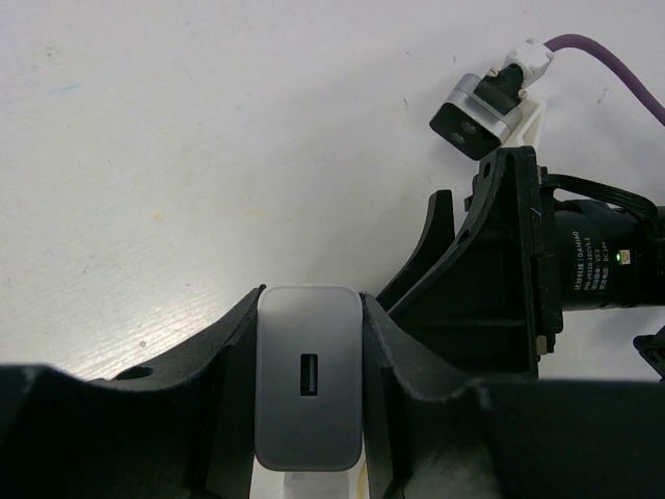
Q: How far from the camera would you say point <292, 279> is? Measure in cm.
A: 29.9 centimeters
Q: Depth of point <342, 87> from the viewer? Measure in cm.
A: 32.8 centimeters
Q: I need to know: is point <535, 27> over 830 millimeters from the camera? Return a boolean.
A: false
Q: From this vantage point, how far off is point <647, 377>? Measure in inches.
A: 12.5 inches
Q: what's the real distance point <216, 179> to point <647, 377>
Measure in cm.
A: 37.0 centimeters
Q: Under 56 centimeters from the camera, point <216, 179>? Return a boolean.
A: true
